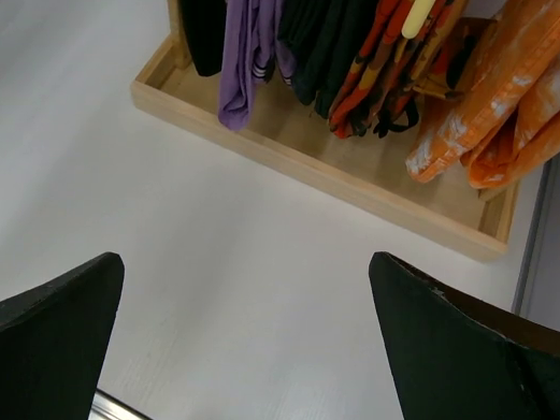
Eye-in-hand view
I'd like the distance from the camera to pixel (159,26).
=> Looks like 706 mm.
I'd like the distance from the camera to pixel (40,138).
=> Looks like 601 mm.
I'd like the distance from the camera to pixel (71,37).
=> Looks like 676 mm.
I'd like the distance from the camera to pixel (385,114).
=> Looks like 488 mm.
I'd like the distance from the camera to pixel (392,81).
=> Looks like 410 mm.
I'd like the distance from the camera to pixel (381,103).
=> Looks like 432 mm.
